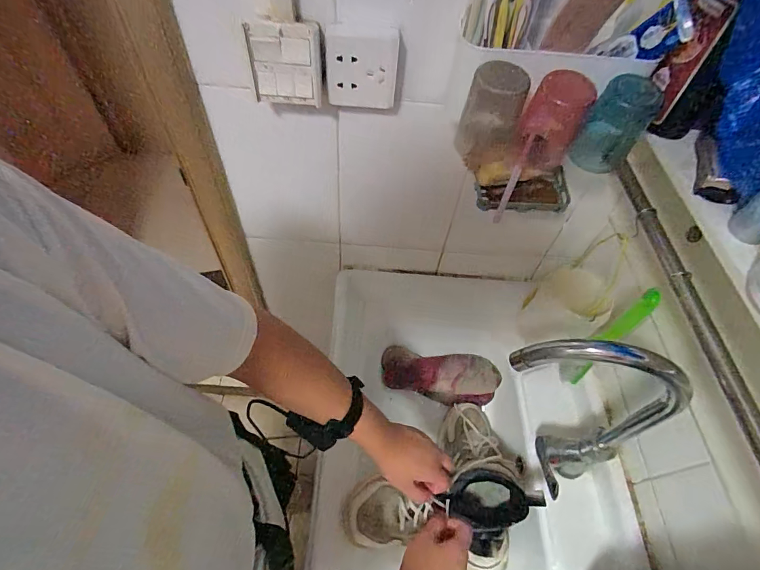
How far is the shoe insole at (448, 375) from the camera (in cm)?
81.3
